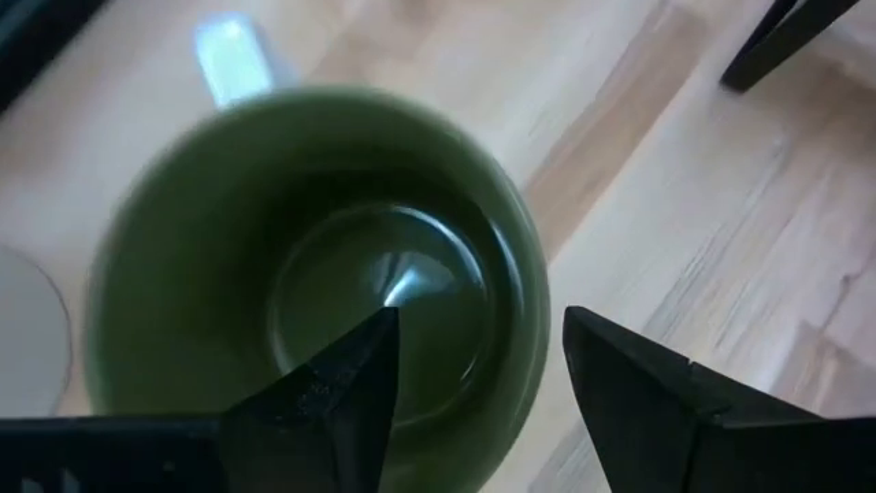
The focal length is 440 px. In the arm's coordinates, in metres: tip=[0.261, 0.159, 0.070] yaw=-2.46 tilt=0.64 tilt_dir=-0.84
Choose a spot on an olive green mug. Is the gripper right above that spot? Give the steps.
Olive green mug: pixel (315, 274)
Where the gripper would land: (477, 341)
Offset right in the picture: about -0.054 m
Offset up in the picture: about 0.022 m
Picture right, in the arm's axes = (cos(yaw), sin(yaw)) = (cos(-2.46), sin(-2.46)) = (-0.777, -0.630)
Picture up, in the arm's axes = (-sin(yaw), cos(yaw)) = (0.630, -0.777)
Move = offset right * picture right + offset up * picture up = -0.054 * (-0.777, -0.630) + 0.022 * (0.630, -0.777) = (0.056, 0.017) m
New position = tip + move = (0.261, 0.159) + (0.056, 0.017) = (0.317, 0.176) m
Length of the move = sqrt(0.056^2 + 0.017^2) = 0.059 m
Lined up (within 0.02 m)? 0.059 >= 0.02, so no
